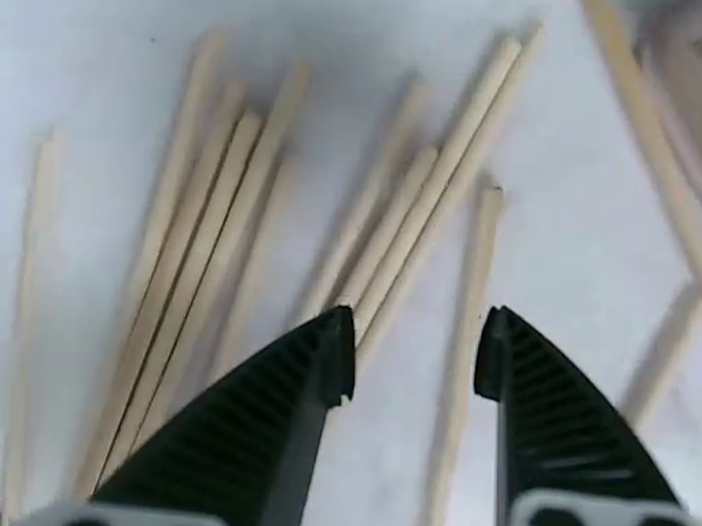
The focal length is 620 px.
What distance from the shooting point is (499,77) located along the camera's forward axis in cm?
16.1

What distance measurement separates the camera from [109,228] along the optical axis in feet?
0.59

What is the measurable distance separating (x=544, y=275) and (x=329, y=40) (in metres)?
0.09

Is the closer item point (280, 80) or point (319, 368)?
point (319, 368)

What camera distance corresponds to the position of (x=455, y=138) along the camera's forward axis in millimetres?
164

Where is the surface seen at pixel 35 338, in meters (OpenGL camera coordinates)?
(-0.091, -0.022, -0.187)

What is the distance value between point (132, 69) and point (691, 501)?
0.647 feet

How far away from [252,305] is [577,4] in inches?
4.67

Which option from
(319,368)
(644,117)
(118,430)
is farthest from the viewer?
(118,430)

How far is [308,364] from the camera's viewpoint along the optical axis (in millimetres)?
117

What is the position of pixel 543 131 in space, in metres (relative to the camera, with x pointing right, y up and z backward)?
(0.051, 0.035, -0.161)

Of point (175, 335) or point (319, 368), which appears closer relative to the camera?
point (319, 368)

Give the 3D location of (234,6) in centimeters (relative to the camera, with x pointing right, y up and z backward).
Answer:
(-3.1, 6.8, -16.7)

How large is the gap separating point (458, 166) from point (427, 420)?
0.07 m

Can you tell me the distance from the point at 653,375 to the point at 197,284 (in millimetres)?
130

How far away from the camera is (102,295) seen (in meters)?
0.18

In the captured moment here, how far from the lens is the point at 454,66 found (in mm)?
162

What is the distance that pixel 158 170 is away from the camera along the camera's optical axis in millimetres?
175

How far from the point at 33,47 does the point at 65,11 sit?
0.01 m

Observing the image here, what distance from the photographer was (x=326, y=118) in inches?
6.61

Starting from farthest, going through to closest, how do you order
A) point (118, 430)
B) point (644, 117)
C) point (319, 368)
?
1. point (118, 430)
2. point (644, 117)
3. point (319, 368)

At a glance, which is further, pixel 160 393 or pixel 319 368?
pixel 160 393

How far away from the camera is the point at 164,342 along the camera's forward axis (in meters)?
0.18
